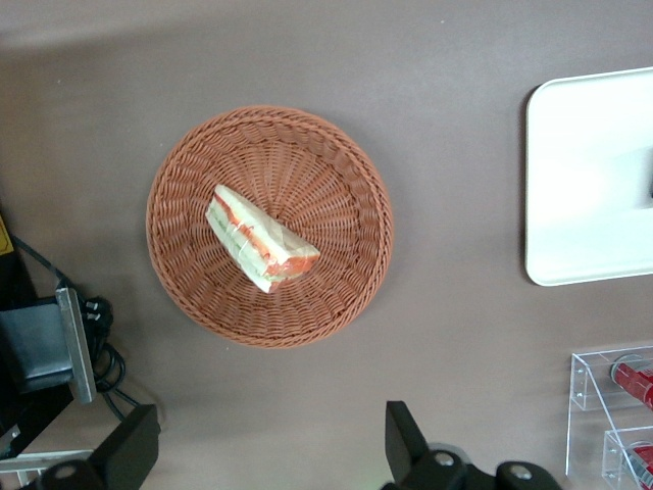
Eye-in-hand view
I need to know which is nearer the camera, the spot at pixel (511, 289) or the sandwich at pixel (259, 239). the sandwich at pixel (259, 239)
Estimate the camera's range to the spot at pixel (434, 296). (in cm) around 54.9 cm
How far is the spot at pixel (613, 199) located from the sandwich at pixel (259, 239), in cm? around 46.2 cm
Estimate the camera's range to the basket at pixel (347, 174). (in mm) around 482 mm
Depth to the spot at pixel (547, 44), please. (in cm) around 47.2 cm
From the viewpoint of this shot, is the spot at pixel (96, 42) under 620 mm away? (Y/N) Y
